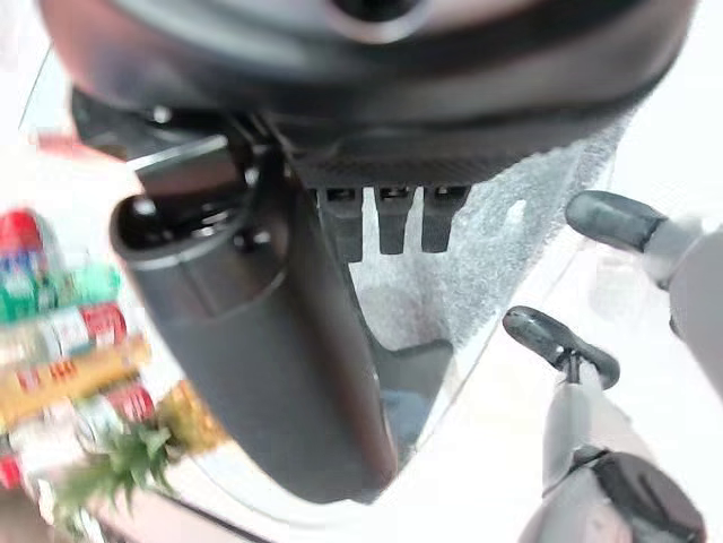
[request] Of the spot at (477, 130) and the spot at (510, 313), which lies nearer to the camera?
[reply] the spot at (477, 130)
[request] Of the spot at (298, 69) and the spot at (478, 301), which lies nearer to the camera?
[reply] the spot at (298, 69)
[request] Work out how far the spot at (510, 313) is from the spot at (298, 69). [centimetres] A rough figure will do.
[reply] 63 cm
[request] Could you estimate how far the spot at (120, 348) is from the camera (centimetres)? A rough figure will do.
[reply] 51 cm
